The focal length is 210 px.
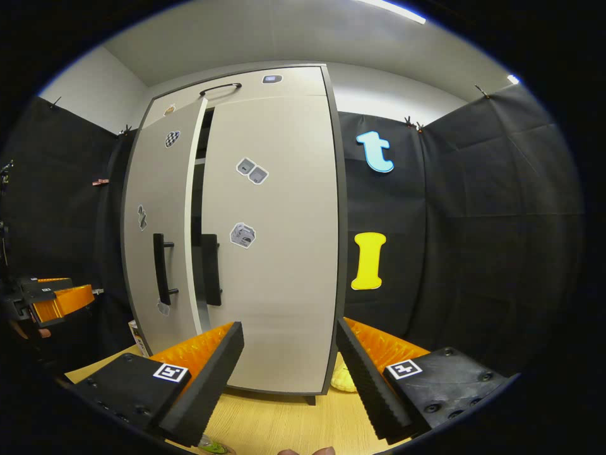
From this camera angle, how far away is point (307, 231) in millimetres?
333

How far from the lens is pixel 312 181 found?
1.106 feet

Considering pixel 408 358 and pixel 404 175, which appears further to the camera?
pixel 404 175

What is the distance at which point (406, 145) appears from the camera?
0.992 meters

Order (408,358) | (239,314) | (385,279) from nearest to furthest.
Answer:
(408,358) → (239,314) → (385,279)

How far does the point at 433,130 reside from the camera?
86.5 cm

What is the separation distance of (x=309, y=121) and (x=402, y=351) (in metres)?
0.407

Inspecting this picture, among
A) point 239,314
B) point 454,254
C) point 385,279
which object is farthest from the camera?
point 385,279

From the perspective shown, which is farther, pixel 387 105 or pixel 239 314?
pixel 387 105

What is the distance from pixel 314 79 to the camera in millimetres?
366

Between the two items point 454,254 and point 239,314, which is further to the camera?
point 454,254

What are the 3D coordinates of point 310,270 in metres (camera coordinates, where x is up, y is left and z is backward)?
(-0.082, -0.014, -0.332)

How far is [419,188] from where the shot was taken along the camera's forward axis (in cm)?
96.9

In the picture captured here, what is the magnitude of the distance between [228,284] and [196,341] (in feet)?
0.778

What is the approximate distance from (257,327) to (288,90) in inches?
22.61

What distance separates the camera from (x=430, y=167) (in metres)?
0.926

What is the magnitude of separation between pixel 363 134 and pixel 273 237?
3.174 feet

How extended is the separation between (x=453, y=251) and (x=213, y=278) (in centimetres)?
99.6

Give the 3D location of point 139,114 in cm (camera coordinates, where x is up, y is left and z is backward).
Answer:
(88.4, 105.9, -79.7)

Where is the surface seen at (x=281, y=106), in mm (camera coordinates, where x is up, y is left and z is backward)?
(281, 38, -345)

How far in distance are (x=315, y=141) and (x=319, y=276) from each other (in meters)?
0.271

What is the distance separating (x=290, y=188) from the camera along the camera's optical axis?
13.17 inches

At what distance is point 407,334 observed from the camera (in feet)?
3.125
